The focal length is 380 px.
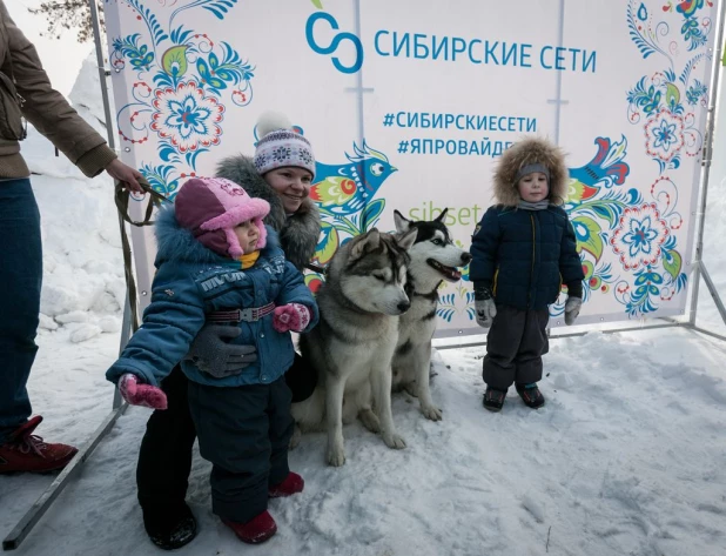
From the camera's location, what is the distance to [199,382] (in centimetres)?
140

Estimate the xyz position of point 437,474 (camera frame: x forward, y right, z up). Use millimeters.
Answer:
(1879, 373, -980)

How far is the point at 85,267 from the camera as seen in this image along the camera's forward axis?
5250 millimetres

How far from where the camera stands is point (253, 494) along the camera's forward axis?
57.6 inches

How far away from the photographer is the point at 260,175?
1900 mm

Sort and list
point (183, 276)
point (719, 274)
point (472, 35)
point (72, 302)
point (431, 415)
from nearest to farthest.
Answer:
1. point (183, 276)
2. point (431, 415)
3. point (472, 35)
4. point (72, 302)
5. point (719, 274)

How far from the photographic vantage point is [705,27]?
11.2 ft

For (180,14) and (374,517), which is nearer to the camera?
(374,517)

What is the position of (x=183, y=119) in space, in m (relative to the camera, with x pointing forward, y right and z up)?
(2.67, -1.27, 1.12)

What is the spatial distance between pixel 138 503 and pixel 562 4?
4.50 m

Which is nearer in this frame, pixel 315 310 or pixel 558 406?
pixel 315 310

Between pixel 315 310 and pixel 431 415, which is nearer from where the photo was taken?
pixel 315 310

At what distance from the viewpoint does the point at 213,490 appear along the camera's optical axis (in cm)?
149

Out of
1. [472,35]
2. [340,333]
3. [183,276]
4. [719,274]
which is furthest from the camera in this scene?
[719,274]

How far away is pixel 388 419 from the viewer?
2.15 metres

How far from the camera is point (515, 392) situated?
8.98ft

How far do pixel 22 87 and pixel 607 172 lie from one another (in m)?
4.16

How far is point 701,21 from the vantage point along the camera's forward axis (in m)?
3.41

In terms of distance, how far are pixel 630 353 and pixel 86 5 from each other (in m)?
9.30

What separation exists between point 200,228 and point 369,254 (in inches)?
32.1

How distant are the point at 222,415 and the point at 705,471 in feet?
7.49

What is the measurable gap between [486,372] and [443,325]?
0.86 metres

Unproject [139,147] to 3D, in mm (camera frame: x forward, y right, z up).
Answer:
(2650, -1576, 919)
